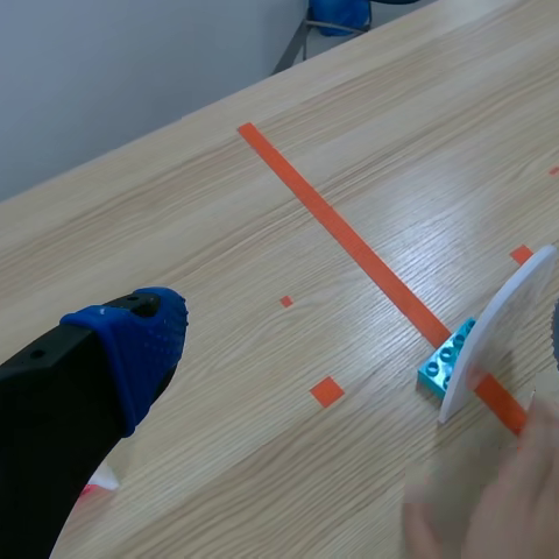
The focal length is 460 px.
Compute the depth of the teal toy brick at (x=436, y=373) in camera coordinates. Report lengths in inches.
~13.4 inches
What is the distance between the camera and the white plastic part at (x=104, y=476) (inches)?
~12.9 inches
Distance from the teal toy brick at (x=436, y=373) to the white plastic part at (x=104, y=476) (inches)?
~10.0 inches
